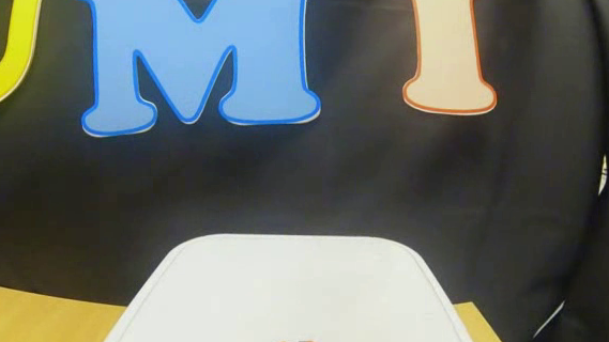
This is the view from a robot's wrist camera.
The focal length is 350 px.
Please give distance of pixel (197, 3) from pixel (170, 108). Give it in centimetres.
17.9 centimetres

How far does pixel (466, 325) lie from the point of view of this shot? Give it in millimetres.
515 millimetres

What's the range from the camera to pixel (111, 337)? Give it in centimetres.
14.6 centimetres

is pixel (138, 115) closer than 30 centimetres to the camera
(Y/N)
N

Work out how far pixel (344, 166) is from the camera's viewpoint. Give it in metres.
0.497 metres

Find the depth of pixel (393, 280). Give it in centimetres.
23.2 centimetres

